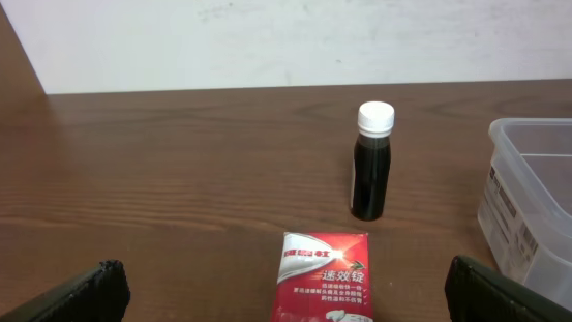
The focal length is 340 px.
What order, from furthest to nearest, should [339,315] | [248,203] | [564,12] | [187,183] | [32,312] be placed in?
[564,12] → [187,183] → [248,203] → [339,315] → [32,312]

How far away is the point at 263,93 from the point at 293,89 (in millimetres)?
55

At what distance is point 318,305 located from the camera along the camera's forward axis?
0.223 m

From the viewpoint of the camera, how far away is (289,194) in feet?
1.228

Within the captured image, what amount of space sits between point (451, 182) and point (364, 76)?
279 millimetres

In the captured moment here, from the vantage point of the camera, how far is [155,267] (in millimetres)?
303

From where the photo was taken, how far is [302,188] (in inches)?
14.94

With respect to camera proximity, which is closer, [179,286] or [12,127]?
[179,286]

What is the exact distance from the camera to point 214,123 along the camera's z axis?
0.519 meters

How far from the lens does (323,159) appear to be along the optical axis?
422 millimetres

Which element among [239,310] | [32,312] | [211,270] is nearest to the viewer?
[32,312]

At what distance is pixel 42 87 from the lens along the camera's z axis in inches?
25.74

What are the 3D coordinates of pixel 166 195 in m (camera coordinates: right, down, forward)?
(-0.139, 0.039, 0.386)

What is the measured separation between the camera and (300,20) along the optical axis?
541 millimetres

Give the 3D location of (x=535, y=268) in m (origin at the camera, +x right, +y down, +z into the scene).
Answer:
(0.163, 0.070, 0.222)

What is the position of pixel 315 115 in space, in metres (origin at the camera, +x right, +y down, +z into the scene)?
(0.046, -0.070, 0.519)

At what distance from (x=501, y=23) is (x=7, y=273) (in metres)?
0.709

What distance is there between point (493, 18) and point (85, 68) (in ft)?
2.336

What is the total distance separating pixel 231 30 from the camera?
1.836 ft

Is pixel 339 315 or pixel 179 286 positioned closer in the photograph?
pixel 339 315

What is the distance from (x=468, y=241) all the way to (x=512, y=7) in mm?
410

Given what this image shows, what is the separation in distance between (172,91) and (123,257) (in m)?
0.397

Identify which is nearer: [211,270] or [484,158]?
[211,270]
